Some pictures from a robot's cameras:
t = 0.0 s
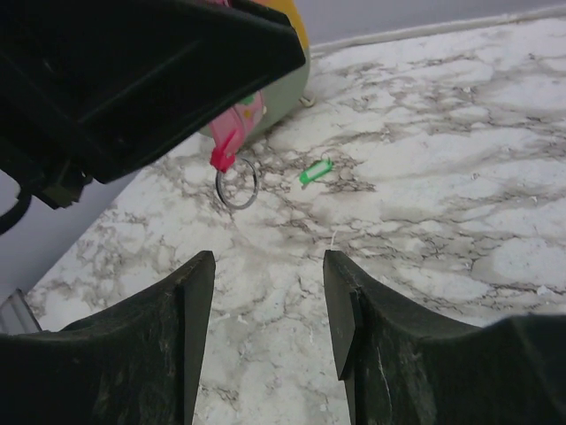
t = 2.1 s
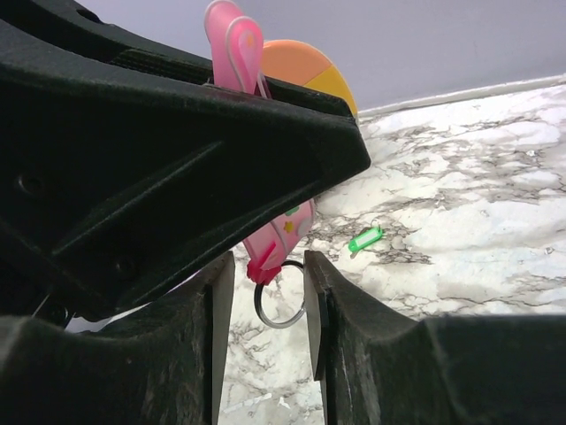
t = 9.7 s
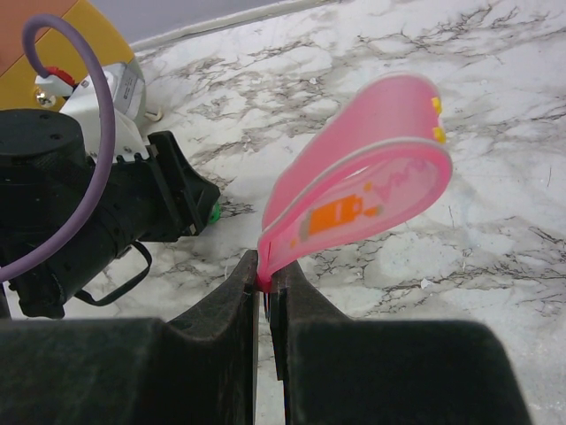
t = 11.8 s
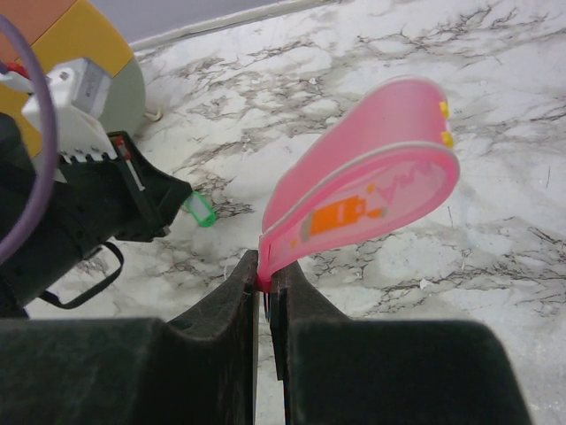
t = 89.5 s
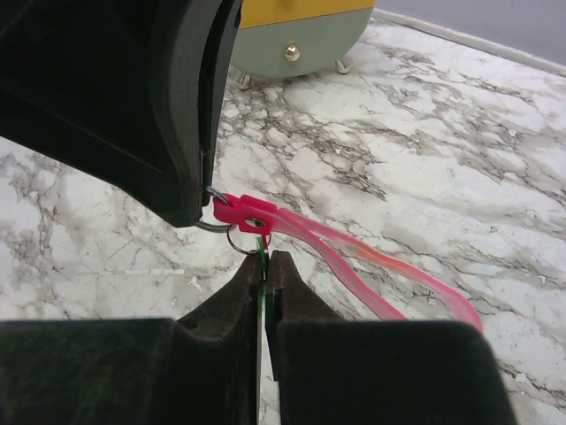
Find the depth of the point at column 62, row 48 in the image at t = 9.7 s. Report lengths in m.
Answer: 0.383 metres
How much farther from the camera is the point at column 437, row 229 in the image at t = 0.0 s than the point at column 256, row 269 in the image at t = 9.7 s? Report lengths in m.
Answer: 0.217 metres
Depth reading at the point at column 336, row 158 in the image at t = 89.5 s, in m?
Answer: 0.413 metres
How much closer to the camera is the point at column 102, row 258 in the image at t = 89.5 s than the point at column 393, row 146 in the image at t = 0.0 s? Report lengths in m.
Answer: 0.074 metres
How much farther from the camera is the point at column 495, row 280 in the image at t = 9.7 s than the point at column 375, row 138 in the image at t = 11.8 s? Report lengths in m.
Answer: 0.199 metres
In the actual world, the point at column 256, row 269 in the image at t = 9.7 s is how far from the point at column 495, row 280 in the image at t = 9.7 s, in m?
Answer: 0.234 metres
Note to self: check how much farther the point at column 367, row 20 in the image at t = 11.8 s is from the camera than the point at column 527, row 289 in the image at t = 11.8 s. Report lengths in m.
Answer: 0.189 metres
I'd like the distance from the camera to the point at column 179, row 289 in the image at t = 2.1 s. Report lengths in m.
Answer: 0.099 metres
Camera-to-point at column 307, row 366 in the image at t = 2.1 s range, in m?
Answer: 0.361 metres
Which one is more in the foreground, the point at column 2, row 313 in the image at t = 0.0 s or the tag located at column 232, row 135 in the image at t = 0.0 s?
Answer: the tag located at column 232, row 135 in the image at t = 0.0 s
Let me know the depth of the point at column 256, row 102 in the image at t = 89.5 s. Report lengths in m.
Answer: 0.502 metres
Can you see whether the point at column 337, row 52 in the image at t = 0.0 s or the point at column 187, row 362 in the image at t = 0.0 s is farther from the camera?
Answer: the point at column 337, row 52 in the image at t = 0.0 s
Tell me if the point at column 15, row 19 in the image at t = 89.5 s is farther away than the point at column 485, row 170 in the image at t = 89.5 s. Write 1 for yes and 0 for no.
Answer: 0
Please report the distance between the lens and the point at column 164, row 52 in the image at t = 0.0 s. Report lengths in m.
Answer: 0.111 metres
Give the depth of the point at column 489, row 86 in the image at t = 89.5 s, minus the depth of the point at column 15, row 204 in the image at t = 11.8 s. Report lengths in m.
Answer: 0.267 metres
